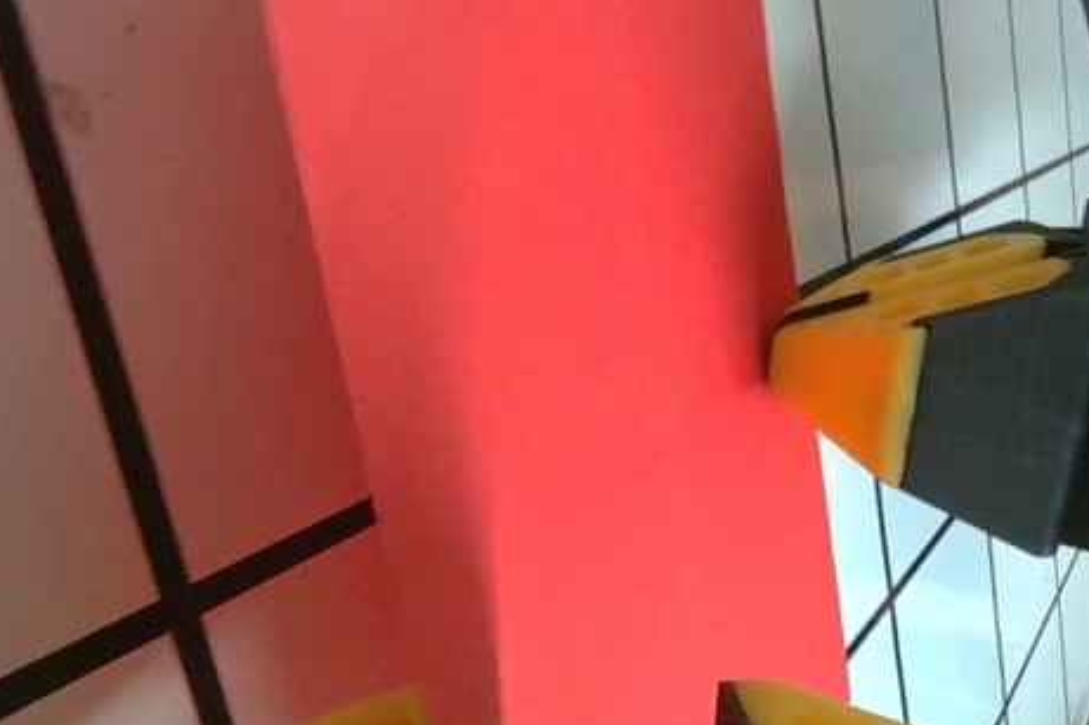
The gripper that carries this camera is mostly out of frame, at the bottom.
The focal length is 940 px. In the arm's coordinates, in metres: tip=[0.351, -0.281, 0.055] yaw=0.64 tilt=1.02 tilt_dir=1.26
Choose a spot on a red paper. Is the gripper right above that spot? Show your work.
Red paper: at (525, 79)
Where the gripper would land: (319, 655)
Gap right in the image ≈ 0.034 m
Gap up in the image ≈ 0.087 m
Image right, in the arm's axes = (cos(yaw), sin(yaw)) = (cos(0.64), sin(0.64)) = (0.802, 0.597)
Image up, in the arm's axes = (-sin(yaw), cos(yaw)) = (-0.597, 0.802)
Move = gap right × image right + gap up × image up = 0.034 × (0.802, 0.597) + 0.087 × (-0.597, 0.802) = (-0.025, 0.090) m
Goal = tip + move = (0.351, -0.281) + (-0.025, 0.090) = (0.326, -0.191) m
Distance to move = √((-0.025)² + 0.090²) = 0.093 m
Lined up (within 0.02 m)? 0.093 ≥ 0.02, so no
